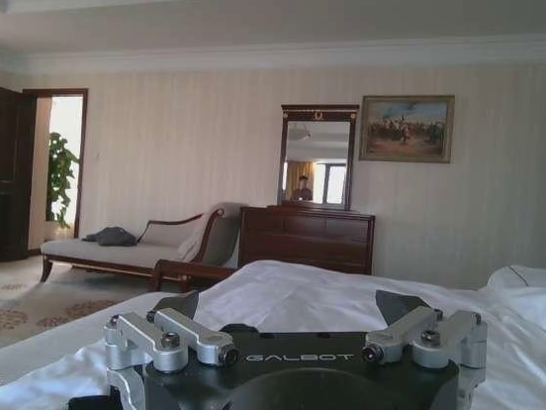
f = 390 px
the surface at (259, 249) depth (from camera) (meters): 3.38
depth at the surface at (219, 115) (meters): 3.97
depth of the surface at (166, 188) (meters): 4.09
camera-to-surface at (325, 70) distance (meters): 3.72
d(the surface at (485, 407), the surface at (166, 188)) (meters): 3.78
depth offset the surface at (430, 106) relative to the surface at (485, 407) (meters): 2.84
